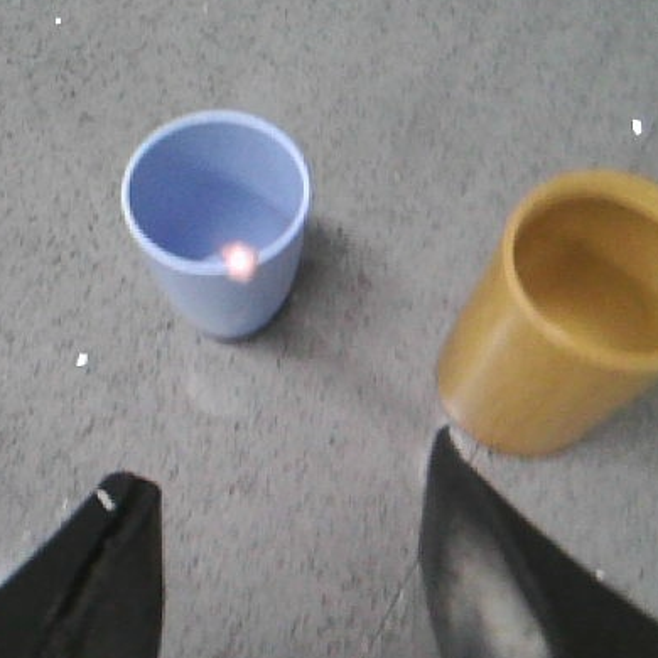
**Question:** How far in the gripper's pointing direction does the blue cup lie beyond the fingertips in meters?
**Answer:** Approx. 0.284 m.

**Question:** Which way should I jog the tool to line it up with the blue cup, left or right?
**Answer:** Left.

